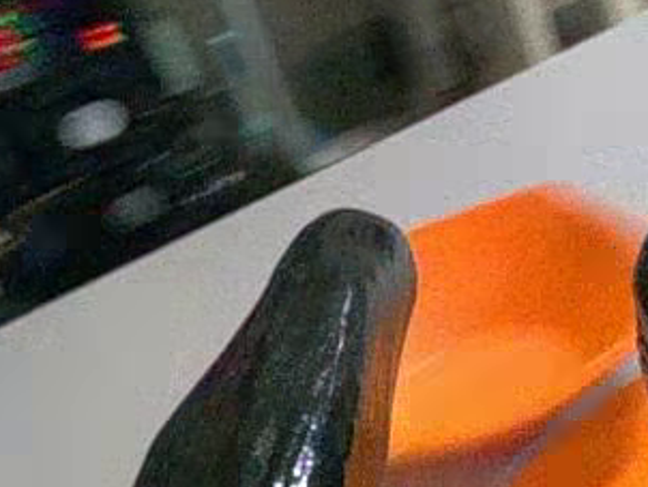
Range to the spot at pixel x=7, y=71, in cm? The depth is 103.5 cm.
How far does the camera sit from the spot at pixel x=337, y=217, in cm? Depth: 9.4 cm.
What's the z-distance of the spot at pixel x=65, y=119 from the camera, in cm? It's 98.1 cm away.
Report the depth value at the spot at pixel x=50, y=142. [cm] It's about 99.1 cm away.
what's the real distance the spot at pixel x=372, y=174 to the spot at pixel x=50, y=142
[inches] Around 17.6 in, point to point.
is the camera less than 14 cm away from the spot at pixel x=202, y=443 yes
